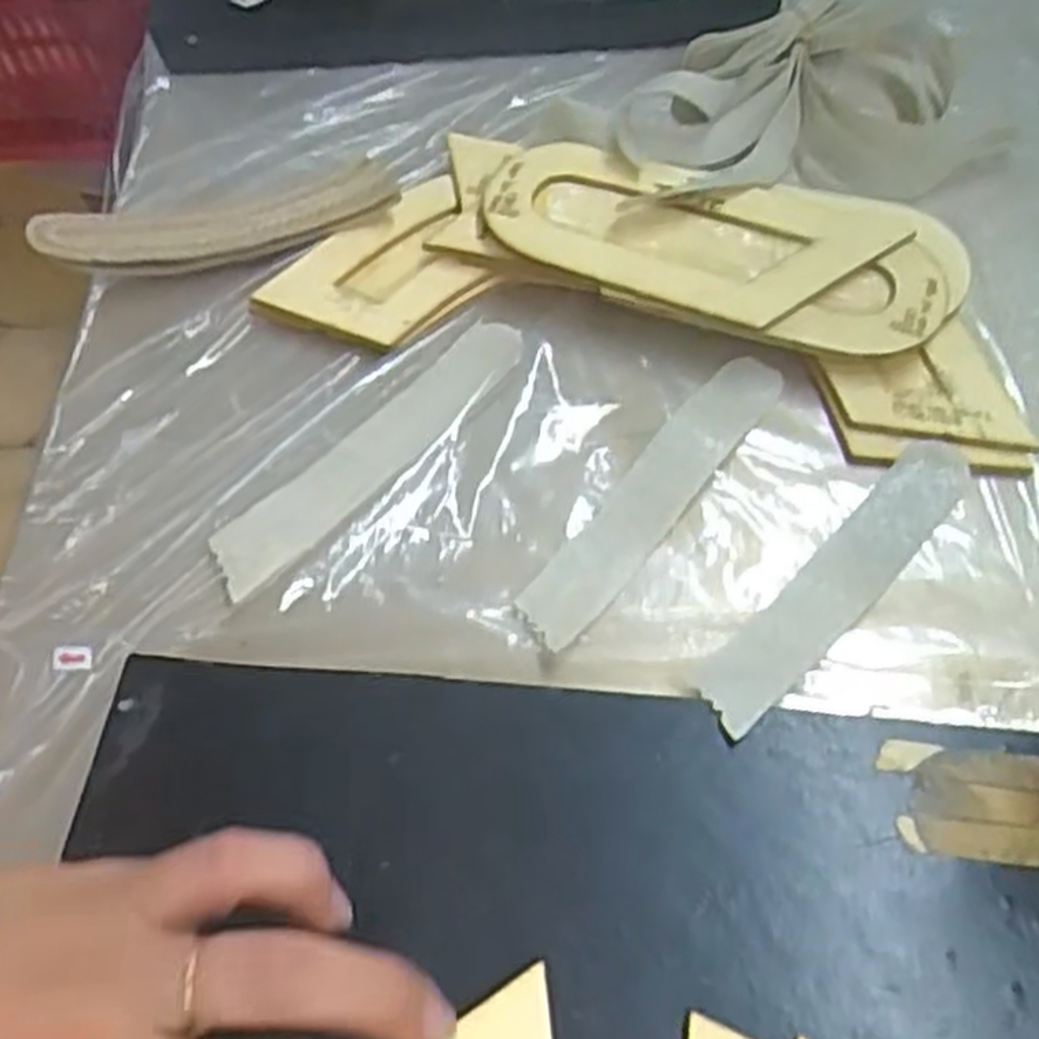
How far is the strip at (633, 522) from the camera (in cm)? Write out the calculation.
Edges: (765, 366), (537, 636)
Real span ≈ 12.5 cm
Apparent span = sqrt((765 - 537)^2 + (636 - 366)^2) = 353 px
Focal length ≈ 1070 px
Depth = focal length * real span / apparent span = 1070 * 12.5 / 353 = 37.9 cm
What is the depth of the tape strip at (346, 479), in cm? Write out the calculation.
Edges: (222, 575), (519, 334)
Real span ≈ 13.8 cm
Apparent span = sqrt((519 - 222)^2 + (575 - 334)^2) = 382 px
Depth = focal length * real span / apparent span = 1070 * 13.8 / 382 = 38.7 cm
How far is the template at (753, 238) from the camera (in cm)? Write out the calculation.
Edges: (481, 202), (965, 297)
Real span ≈ 19.1 cm
Apparent span = sqrt((965 - 481)^2 + (297 - 202)^2) = 493 px
Depth = focal length * real span / apparent span = 1070 * 19.1 / 493 = 41.5 cm
